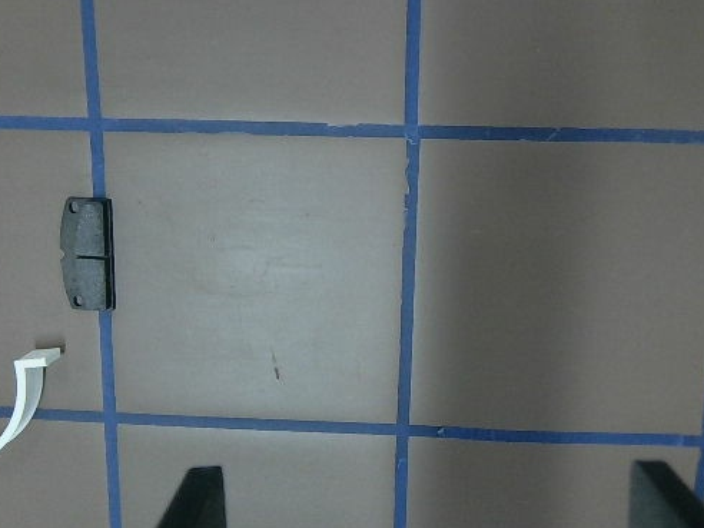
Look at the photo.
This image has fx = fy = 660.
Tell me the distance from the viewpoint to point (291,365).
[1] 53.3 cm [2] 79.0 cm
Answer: [1] 53.3 cm
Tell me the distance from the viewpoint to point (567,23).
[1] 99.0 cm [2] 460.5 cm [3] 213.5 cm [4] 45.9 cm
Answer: [4] 45.9 cm
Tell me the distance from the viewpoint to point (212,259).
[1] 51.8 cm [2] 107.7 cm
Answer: [1] 51.8 cm
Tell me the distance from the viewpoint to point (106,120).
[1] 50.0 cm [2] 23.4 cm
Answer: [1] 50.0 cm
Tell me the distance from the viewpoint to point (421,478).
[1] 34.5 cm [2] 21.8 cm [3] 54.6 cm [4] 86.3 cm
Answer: [3] 54.6 cm
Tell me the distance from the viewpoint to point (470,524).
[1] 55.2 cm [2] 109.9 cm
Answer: [1] 55.2 cm
